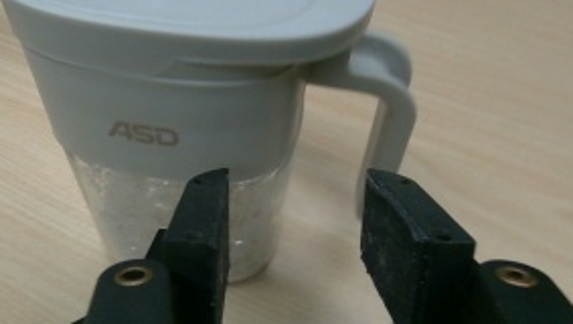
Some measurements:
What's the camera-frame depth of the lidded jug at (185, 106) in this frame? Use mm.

about 105 millimetres

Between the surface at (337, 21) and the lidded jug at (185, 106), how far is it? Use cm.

about 4.0 centimetres

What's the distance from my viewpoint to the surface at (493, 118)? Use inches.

about 10.3 inches

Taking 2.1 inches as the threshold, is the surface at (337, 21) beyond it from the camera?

yes

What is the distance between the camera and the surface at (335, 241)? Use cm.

about 19.4 centimetres

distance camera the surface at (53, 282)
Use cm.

about 16.4 centimetres

